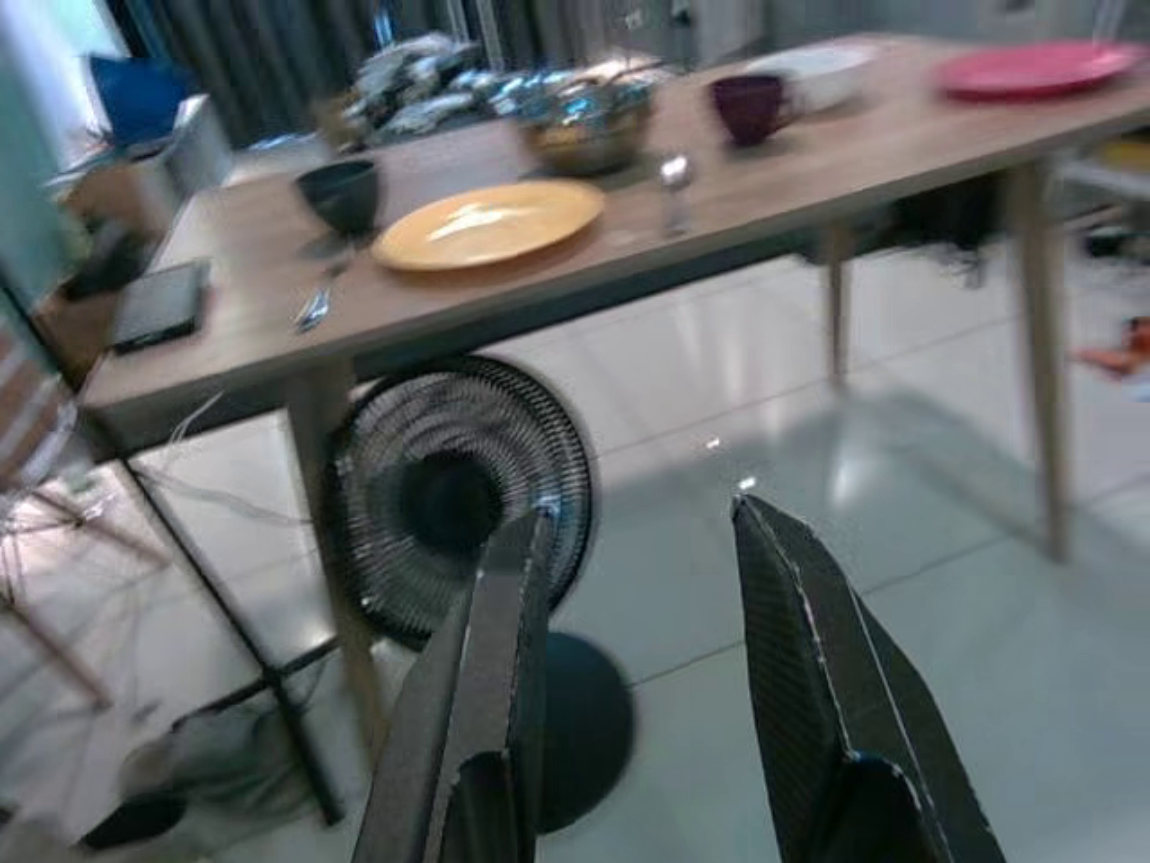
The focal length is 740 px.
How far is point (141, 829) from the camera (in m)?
0.985
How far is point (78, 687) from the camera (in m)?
1.226
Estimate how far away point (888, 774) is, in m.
0.065
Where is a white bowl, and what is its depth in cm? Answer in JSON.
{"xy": [823, 76], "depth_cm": 88.1}
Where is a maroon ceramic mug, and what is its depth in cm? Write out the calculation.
Location: (751, 103)
Edge pixels: (720, 117), (790, 92)
Size in pixels = sqrt((790 - 720)^2 + (117 - 92)^2) = 74 px
Physical size: about 7.6 cm
Depth = focal length * physical size / size in pixels = 740 * 7.6 / 74 = 76.0 cm
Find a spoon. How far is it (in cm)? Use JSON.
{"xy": [676, 171], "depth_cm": 74.4}
